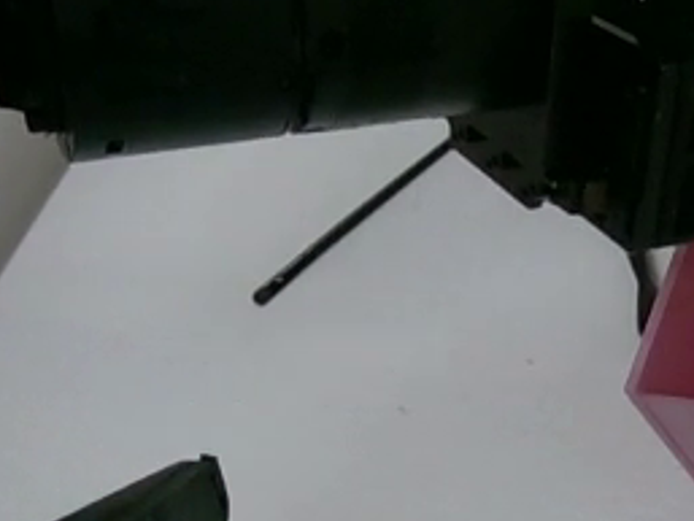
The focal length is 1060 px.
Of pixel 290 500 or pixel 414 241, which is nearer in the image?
pixel 290 500

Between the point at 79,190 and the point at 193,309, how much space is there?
21.7cm

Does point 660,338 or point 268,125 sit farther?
point 660,338

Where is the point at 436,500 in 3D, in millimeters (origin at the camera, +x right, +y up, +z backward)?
(45, -123, -538)

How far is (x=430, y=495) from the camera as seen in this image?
21.32 inches

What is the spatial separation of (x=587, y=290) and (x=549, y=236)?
0.161 feet

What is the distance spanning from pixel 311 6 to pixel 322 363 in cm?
43.1

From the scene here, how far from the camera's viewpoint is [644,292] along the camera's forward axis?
52.9 centimetres

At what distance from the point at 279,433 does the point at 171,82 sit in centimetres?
42.9

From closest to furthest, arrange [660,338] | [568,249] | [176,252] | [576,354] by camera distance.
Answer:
[660,338] < [576,354] < [568,249] < [176,252]

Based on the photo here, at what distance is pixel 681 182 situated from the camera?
257 mm

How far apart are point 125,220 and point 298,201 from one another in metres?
0.17

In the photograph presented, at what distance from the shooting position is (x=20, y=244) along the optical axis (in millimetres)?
965

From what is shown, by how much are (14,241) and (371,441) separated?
1.603 ft

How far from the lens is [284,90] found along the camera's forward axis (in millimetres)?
229

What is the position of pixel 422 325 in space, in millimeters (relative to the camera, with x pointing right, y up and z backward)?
(44, -37, -611)

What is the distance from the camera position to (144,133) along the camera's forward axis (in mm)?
226

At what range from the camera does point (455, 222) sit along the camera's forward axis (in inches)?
25.29

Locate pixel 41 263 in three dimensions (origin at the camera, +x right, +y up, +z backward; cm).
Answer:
(-22.9, -0.4, -87.2)

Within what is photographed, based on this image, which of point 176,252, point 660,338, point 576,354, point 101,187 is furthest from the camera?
point 101,187

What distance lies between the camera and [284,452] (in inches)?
24.26

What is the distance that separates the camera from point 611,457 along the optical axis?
49.2 centimetres

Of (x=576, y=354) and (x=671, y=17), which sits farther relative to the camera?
(x=576, y=354)
